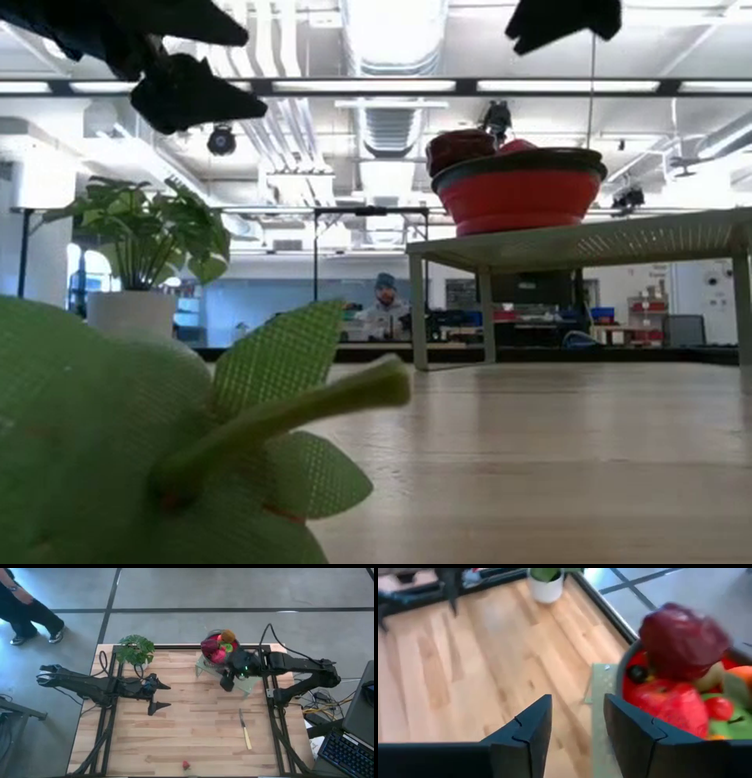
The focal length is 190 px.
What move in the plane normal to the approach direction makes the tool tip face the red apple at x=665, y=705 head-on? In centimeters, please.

right 8.0, down 3.3

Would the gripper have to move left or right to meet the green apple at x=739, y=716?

right

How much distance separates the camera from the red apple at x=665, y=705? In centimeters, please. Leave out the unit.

17.1

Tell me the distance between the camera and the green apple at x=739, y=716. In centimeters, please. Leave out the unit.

19.9

